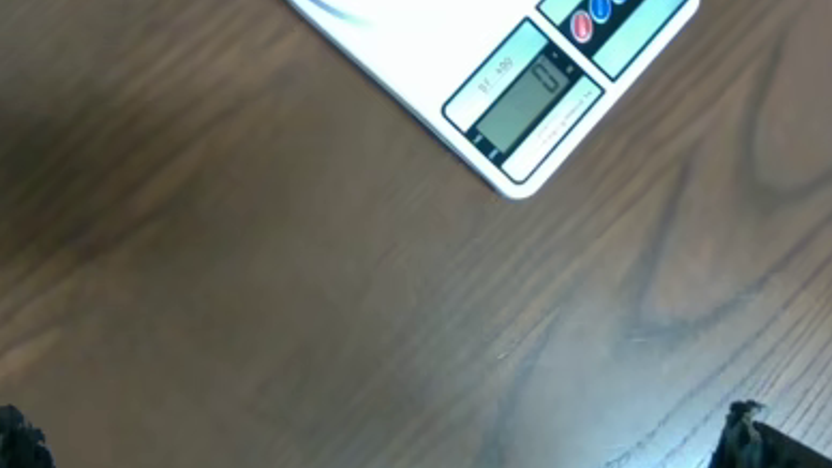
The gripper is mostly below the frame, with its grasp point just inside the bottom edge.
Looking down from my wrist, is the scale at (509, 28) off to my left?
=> No
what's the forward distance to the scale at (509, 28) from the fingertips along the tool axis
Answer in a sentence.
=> The approach-axis offset between the TCP and the scale at (509, 28) is 0.281 m.
